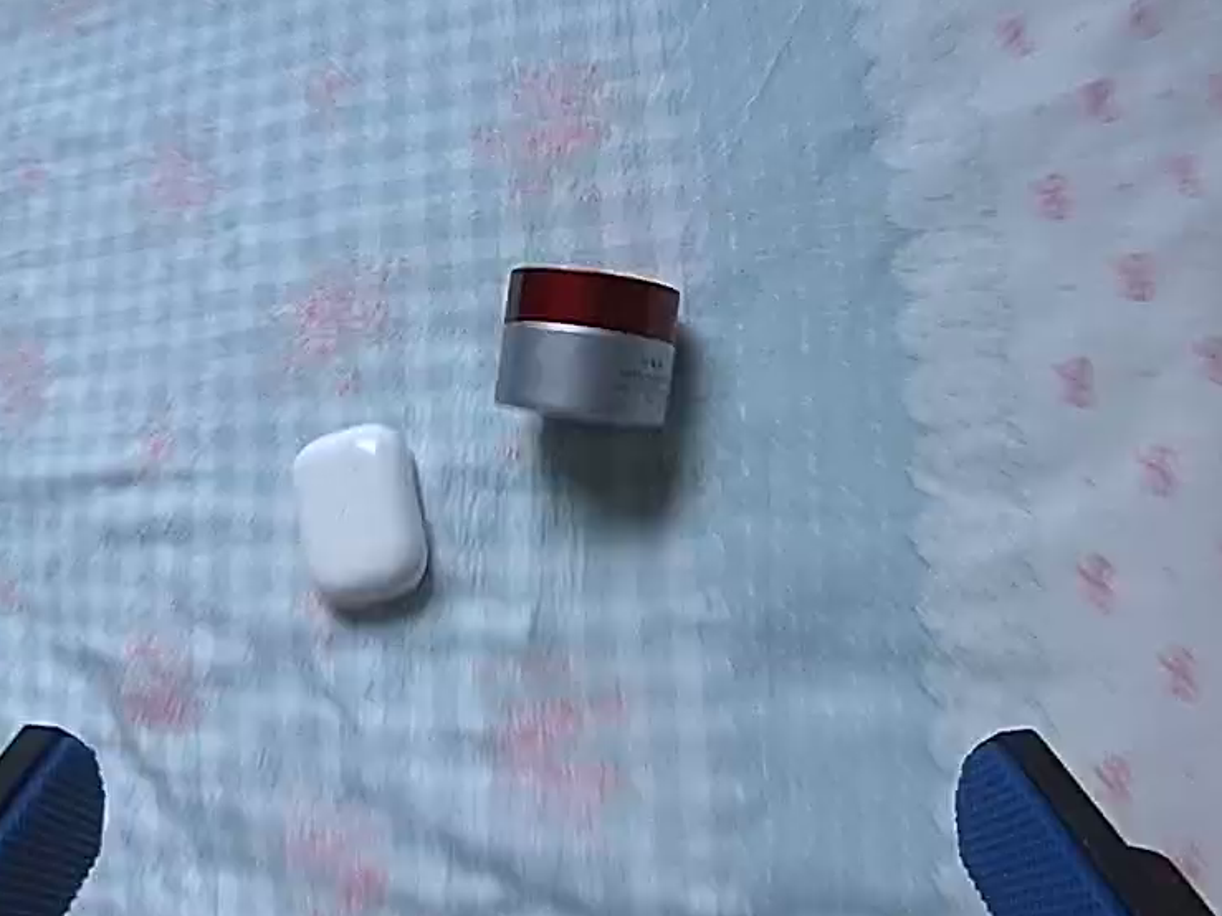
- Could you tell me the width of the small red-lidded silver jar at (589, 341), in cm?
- Approximately 5.1 centimeters.
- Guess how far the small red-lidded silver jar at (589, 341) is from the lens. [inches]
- The depth is 11.3 inches.
